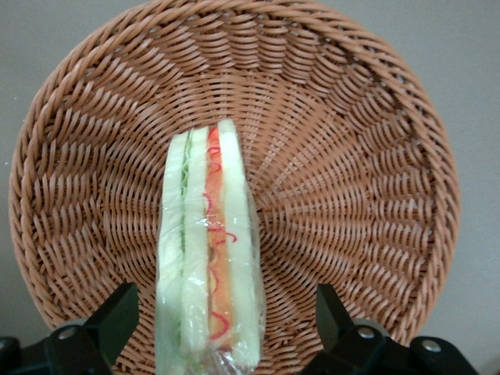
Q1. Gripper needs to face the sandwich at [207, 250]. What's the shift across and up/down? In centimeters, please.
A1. left: 1.1, up: 2.3

